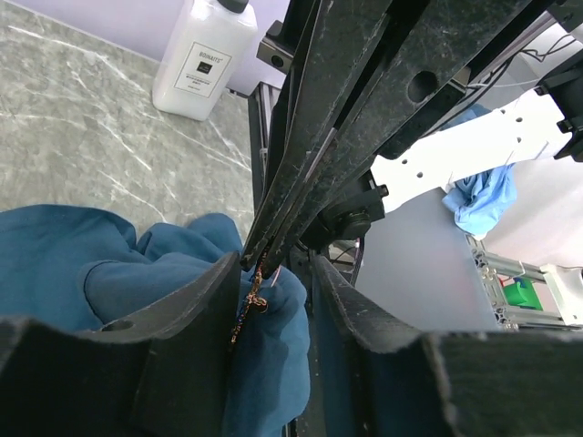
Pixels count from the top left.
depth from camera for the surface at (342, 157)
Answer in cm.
10.9 centimetres
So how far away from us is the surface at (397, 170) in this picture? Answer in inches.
15.4 inches
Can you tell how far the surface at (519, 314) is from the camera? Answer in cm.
74.2 centimetres
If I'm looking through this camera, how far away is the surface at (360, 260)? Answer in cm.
53.2 centimetres
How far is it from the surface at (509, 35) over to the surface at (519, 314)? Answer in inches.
31.4 inches
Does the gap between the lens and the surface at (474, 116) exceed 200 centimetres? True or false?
false
